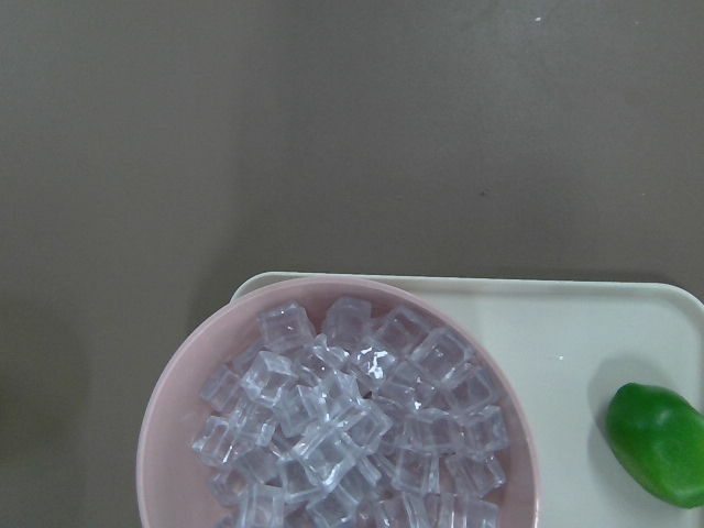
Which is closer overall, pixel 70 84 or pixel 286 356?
pixel 286 356

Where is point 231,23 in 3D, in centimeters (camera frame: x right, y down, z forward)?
(-9.0, -17.6, 37.4)

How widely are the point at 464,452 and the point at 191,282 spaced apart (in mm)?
221

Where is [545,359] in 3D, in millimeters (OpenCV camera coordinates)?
(123, 62, 328)

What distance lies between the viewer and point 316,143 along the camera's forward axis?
360mm

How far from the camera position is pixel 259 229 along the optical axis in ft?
1.194

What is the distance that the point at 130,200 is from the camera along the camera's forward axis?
0.380m

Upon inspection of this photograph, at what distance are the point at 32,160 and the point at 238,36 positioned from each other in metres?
0.187

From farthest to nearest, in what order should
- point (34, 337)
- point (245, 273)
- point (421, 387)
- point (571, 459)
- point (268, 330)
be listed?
point (34, 337)
point (245, 273)
point (571, 459)
point (268, 330)
point (421, 387)

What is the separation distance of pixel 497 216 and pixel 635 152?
0.095 meters

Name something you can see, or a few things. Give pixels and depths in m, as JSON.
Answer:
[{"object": "ice", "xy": [352, 440], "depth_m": 0.273}]

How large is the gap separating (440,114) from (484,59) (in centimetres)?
4.7

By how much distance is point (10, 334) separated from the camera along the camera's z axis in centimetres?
39.1

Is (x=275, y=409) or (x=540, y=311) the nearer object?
(x=275, y=409)

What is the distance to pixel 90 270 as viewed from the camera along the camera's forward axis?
383 millimetres

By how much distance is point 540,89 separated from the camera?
33.7cm

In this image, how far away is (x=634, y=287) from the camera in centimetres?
31.8

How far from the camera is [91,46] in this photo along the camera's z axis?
39.1 centimetres
